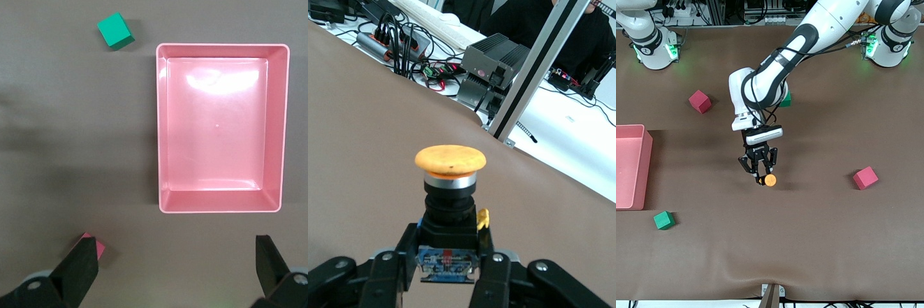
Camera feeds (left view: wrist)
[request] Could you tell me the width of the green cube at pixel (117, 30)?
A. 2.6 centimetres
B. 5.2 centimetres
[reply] B.
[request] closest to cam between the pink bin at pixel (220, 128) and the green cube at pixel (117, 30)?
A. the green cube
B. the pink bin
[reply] A.
